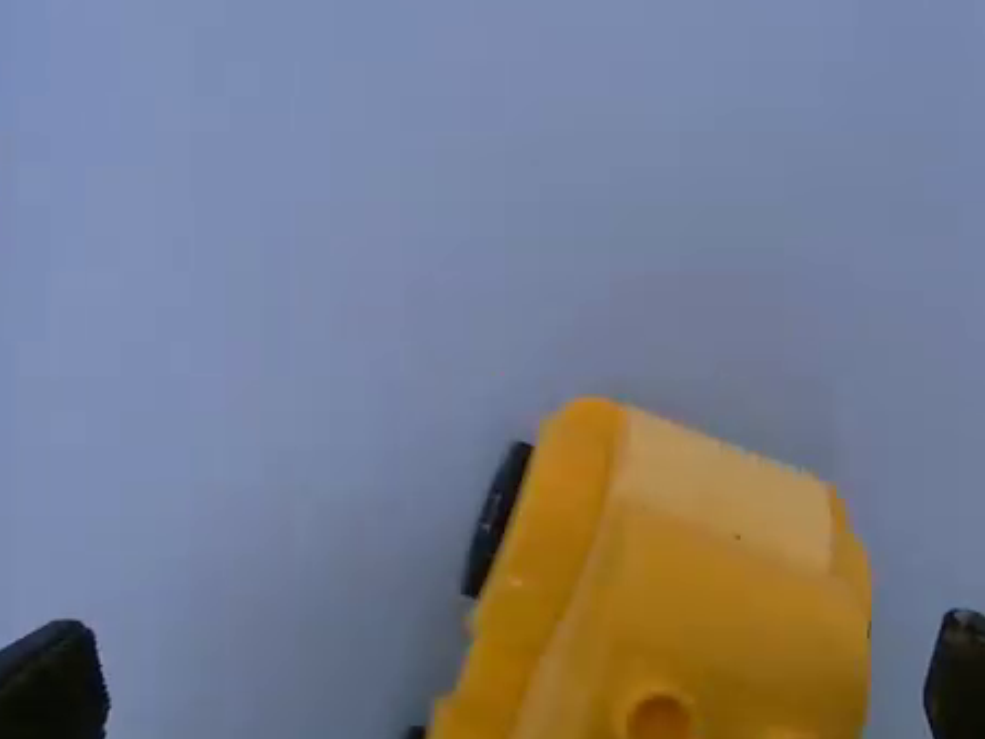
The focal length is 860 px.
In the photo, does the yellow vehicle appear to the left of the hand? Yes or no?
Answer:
no
